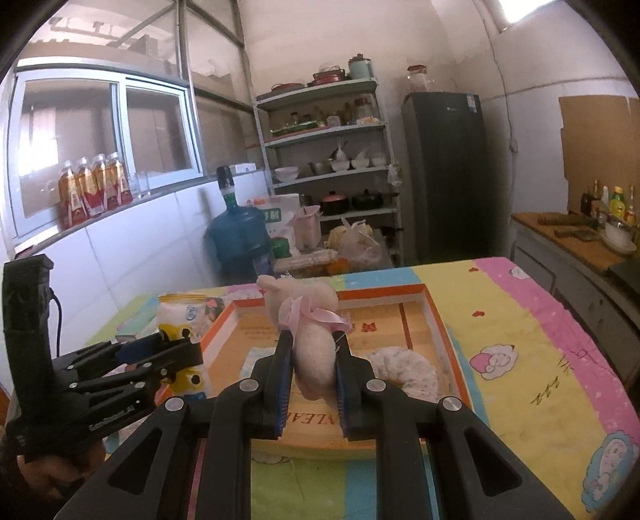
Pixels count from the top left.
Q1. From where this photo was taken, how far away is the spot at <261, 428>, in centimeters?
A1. Around 6.5 cm.

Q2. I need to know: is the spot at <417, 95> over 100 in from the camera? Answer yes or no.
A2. no

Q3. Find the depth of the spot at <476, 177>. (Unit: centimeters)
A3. 143.0 cm, roughly.

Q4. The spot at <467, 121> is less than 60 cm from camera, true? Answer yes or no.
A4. no

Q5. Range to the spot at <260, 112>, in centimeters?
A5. Estimated at 171.3 cm.

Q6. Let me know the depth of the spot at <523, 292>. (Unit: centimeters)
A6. About 28.8 cm from the camera.

